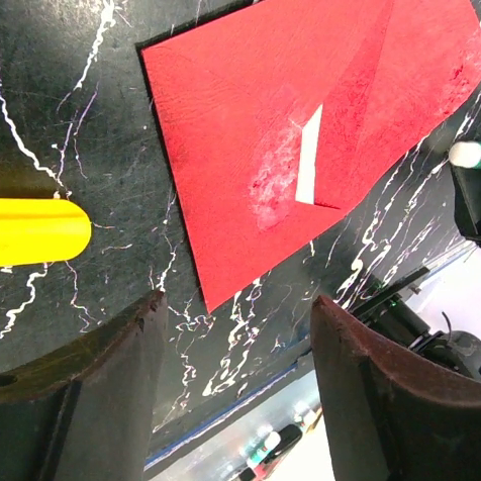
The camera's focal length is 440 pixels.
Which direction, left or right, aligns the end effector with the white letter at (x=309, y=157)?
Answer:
right
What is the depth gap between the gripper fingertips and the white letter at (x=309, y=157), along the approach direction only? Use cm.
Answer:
8.7
